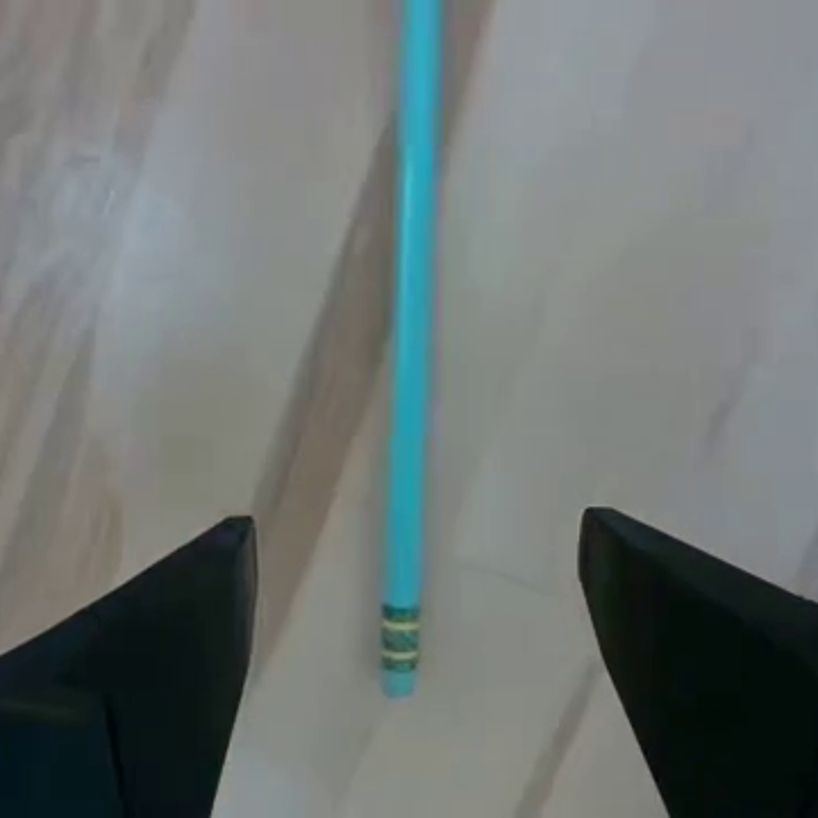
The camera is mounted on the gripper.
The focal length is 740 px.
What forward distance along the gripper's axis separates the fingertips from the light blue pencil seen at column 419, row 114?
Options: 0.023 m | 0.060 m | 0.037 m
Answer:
0.060 m
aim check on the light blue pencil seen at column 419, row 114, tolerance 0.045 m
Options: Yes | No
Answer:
No
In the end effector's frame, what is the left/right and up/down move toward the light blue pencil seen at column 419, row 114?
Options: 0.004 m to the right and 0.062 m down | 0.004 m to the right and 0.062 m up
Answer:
0.004 m to the right and 0.062 m up
